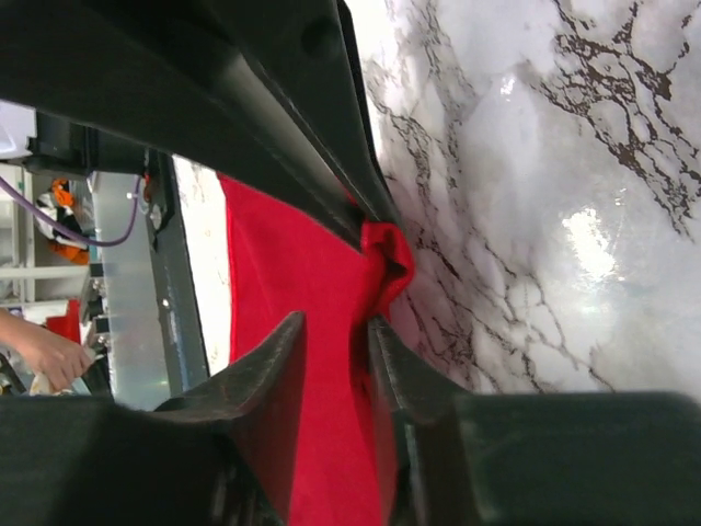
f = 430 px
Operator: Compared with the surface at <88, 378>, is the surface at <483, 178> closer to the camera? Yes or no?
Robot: Yes.
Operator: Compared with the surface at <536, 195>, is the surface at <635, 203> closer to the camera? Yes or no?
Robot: Yes.
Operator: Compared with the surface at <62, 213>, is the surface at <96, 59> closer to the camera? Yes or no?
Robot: Yes.
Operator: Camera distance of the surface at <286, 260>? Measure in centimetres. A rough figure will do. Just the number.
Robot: 27
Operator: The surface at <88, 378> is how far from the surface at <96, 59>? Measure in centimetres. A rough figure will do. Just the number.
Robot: 115
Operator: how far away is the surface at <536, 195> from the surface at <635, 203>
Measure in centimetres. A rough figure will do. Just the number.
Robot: 3
